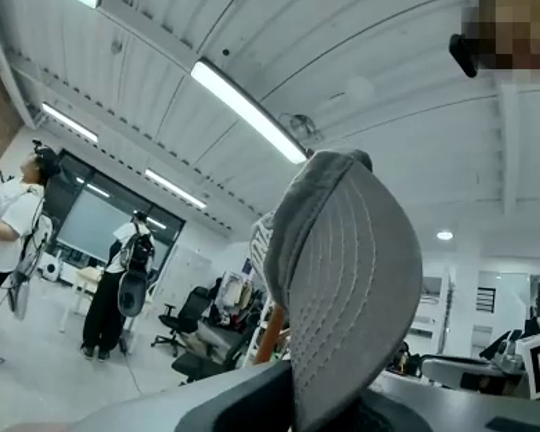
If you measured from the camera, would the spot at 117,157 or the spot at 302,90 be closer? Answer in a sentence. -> Looking at the spot at 117,157 and the spot at 302,90, the camera sits closer to the spot at 302,90.
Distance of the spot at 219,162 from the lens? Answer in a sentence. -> The spot at 219,162 has a depth from the camera of 315 centimeters.
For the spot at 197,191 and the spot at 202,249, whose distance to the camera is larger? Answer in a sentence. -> Between the spot at 197,191 and the spot at 202,249, the object deeper in the scene is the spot at 202,249.
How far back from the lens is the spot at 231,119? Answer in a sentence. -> Judging by eye, the spot at 231,119 is 233 centimeters from the camera.
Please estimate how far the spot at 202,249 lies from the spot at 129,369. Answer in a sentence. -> Going straight from the spot at 202,249 to the spot at 129,369 covers 367 centimeters.
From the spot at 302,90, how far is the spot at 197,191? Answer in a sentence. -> The segment joining the spot at 302,90 and the spot at 197,191 has a length of 308 centimeters.
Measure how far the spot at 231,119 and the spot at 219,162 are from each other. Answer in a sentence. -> The distance separating the spot at 231,119 and the spot at 219,162 is roughly 93 centimeters.
